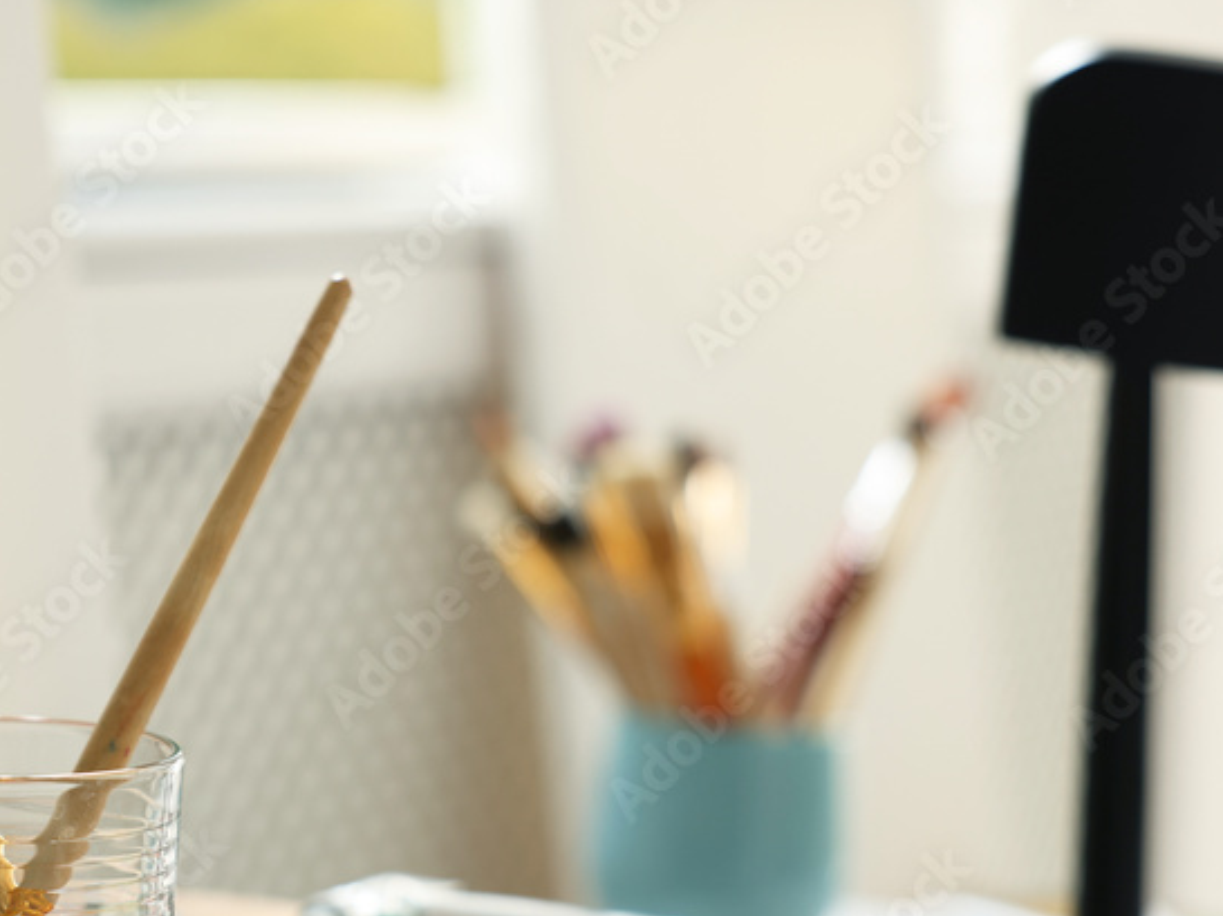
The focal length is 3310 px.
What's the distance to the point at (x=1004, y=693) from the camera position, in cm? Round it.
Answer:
157 cm
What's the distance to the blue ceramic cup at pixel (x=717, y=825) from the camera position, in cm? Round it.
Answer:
118 cm
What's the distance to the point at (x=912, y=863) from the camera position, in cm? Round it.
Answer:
151 cm
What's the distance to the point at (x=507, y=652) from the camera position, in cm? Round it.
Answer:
142 cm
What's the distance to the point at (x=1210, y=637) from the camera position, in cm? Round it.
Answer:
160 cm
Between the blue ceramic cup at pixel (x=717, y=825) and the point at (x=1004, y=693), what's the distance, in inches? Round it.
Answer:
17 in
